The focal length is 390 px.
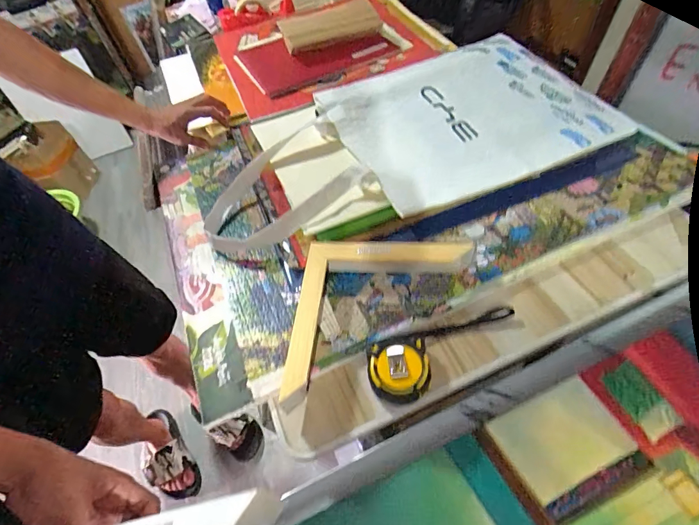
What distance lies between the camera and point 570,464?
15.97 inches

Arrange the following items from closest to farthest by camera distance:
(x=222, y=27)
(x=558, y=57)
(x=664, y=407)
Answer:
(x=664, y=407) < (x=222, y=27) < (x=558, y=57)

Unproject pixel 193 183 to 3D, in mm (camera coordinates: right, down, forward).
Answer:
(-272, -138, 687)

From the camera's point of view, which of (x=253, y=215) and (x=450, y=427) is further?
(x=253, y=215)

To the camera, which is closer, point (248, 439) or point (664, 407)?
point (664, 407)

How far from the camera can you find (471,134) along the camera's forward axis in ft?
2.02

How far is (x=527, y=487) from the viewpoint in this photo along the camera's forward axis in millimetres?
399

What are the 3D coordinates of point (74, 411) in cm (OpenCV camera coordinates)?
(-52.7, 28.4, 75.0)

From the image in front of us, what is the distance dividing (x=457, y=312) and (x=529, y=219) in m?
0.18

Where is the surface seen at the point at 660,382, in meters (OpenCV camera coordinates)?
(0.346, 0.133, 0.436)

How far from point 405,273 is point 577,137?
0.36 metres

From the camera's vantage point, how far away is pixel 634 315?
0.55 metres

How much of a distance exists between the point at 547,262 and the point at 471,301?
0.12m

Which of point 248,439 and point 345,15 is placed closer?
point 345,15

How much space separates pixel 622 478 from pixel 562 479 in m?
0.06

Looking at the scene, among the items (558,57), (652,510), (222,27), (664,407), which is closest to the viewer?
(652,510)

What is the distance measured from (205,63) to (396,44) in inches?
17.57

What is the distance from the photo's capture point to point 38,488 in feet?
1.17

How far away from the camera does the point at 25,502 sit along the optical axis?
0.36 m

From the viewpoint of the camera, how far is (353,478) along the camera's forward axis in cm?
47.5

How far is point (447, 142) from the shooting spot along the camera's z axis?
2.061 ft

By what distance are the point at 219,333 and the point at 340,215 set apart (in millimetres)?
228

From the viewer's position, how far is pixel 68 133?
1.91 metres
